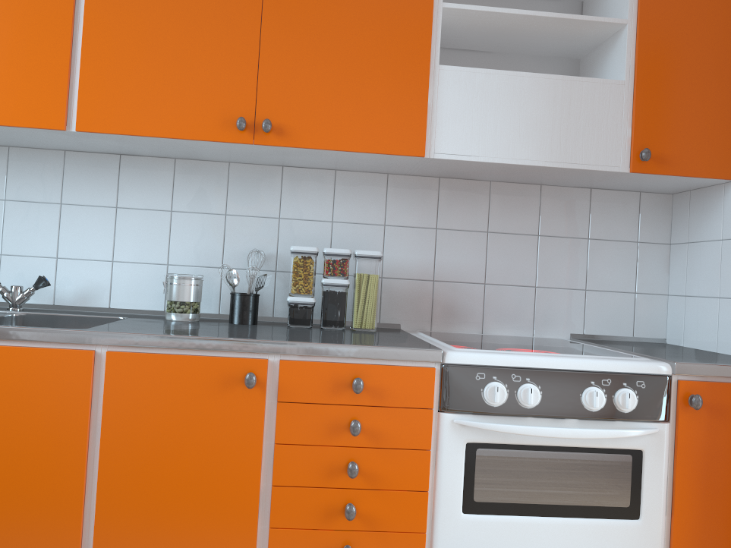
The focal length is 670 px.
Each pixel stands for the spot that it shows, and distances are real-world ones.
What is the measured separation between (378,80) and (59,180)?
115cm

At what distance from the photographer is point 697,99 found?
2.14 m

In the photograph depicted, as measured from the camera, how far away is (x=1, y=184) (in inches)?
88.5

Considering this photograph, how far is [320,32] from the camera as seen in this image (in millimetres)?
2009

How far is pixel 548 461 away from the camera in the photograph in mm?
1764

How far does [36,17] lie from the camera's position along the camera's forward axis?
1.92 m

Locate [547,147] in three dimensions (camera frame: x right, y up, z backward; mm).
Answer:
(564, 392, -2097)

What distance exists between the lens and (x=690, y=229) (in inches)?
93.9

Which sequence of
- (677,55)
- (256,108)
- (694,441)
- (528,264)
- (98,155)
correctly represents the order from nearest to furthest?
(694,441) → (256,108) → (677,55) → (98,155) → (528,264)

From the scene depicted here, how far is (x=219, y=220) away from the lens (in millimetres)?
2329

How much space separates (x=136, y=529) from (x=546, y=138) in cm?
160

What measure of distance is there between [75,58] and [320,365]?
116cm

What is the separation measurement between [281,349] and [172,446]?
357 millimetres

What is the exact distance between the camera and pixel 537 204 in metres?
2.45

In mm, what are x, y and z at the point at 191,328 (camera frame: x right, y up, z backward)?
(-490, -153, -1883)

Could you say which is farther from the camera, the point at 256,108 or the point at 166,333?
the point at 256,108

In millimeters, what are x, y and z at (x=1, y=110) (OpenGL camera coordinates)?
(-1056, 474, -1906)

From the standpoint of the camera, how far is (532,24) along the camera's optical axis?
217 centimetres

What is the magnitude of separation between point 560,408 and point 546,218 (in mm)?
907

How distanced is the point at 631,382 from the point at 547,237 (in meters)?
0.80

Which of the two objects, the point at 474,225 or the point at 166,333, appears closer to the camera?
the point at 166,333

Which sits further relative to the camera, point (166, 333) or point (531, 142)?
point (531, 142)

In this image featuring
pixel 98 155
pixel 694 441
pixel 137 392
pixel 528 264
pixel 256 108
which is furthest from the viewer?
pixel 528 264
